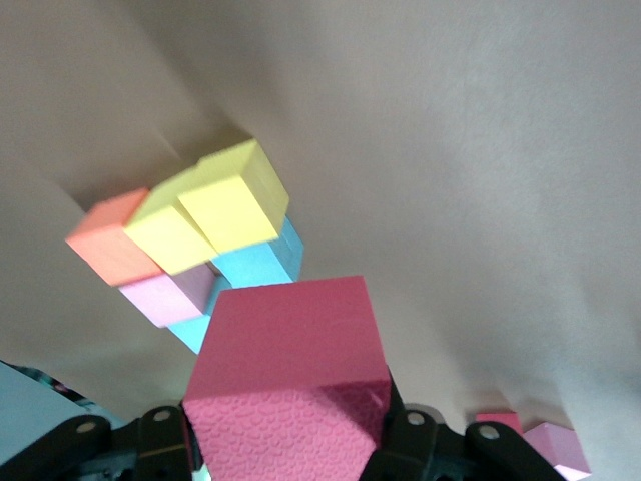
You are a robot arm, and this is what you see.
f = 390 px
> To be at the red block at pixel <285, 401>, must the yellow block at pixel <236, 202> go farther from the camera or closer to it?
closer
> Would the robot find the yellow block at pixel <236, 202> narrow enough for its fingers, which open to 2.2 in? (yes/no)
no
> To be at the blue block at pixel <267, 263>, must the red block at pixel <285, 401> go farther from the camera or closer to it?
farther
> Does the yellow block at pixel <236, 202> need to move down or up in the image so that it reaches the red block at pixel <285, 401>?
down
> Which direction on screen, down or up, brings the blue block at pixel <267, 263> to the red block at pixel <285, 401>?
down
